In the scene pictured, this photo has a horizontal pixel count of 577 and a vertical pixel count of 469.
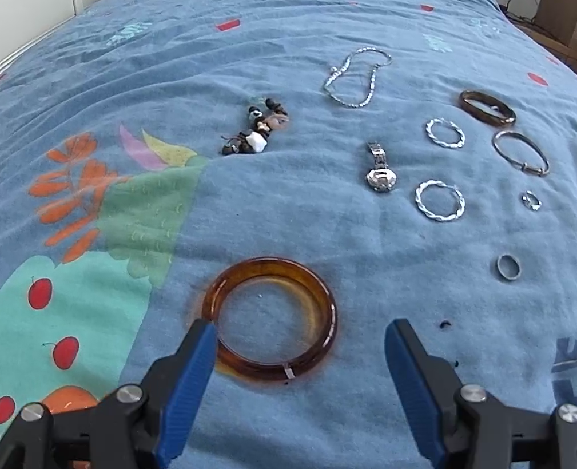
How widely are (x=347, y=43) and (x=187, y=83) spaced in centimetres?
24.0

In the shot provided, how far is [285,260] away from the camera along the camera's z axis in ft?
0.693

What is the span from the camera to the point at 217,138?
289 millimetres

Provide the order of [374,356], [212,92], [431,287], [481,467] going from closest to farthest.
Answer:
1. [481,467]
2. [374,356]
3. [431,287]
4. [212,92]

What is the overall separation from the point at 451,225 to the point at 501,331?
8.7 cm

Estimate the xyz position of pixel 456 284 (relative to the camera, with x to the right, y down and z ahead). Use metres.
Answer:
(0.107, 0.032, 0.206)

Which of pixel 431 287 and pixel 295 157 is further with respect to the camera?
pixel 295 157

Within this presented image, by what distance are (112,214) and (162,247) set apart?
55 millimetres

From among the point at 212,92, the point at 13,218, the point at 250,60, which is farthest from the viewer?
the point at 250,60

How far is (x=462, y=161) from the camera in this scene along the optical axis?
280 millimetres

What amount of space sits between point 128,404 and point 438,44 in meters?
0.634

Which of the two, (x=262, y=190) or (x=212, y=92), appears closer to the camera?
(x=262, y=190)

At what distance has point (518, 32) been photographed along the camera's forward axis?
0.765 metres

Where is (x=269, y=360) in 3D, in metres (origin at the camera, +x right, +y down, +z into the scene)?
(-0.011, 0.067, 0.179)

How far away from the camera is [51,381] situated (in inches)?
6.26

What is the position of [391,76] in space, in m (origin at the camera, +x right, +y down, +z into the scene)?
(0.120, -0.186, 0.371)

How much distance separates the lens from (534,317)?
0.618ft

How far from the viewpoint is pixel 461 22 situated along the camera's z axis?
25.75 inches

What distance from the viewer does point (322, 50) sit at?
1.336 ft

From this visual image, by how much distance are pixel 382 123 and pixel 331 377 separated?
234 millimetres

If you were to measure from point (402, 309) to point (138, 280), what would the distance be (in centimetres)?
16.2

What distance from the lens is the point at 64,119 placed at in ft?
1.031

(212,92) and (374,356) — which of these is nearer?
(374,356)
